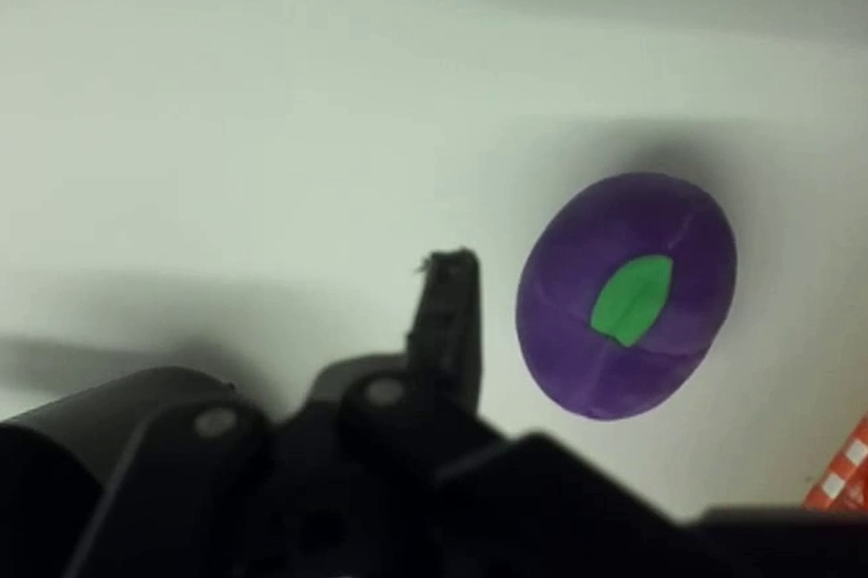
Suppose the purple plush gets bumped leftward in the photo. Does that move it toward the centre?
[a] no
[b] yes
[b]
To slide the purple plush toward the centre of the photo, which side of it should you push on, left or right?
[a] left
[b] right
[b]
